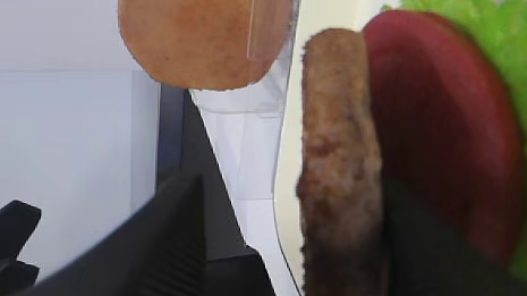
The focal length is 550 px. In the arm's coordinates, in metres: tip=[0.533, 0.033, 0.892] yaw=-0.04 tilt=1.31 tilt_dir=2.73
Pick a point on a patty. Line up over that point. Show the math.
Patty: at (341, 210)
Going straight down, the gripper lands at: (459, 193)
Error right in the picture ≈ 0.025 m, after correcting for the viewing angle (in raw pixels, the point is left of the landing spot)
Error up in the picture ≈ 0.004 m
Picture right, in the arm's axes = (cos(yaw), sin(yaw)) = (cos(-0.04), sin(-0.04)) = (0.999, -0.040)
Picture up, in the arm's axes = (-sin(yaw), cos(yaw)) = (0.040, 0.999)
Move = error right · picture right + error up · picture up = 0.025 · (0.999, -0.040) + 0.004 · (0.040, 0.999) = (0.025, 0.003) m
New position = tip + move = (0.533, 0.033) + (0.025, 0.003) = (0.558, 0.036) m
Distance to move = √(0.025² + 0.003²) = 0.025 m
Lined up before moving (within 0.02 m)? 0.025 ≥ 0.02, so no
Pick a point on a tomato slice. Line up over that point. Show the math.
Tomato slice: at (443, 129)
Going straight down, the gripper lands at: (459, 193)
Error right in the picture ≈ -0.005 m
Error up in the picture ≈ 0.015 m
Picture right, in the arm's axes = (cos(yaw), sin(yaw)) = (cos(-0.04), sin(-0.04)) = (0.999, -0.040)
Picture up, in the arm's axes = (-sin(yaw), cos(yaw)) = (0.040, 0.999)
Move = error right · picture right + error up · picture up = -0.005 · (0.999, -0.040) + 0.015 · (0.040, 0.999) = (-0.004, 0.015) m
New position = tip + move = (0.533, 0.033) + (-0.004, 0.015) = (0.529, 0.048) m
Distance to move = √((-0.004)² + 0.015²) = 0.016 m
Lined up before moving (within 0.02 m)? 0.016 < 0.02, so yes
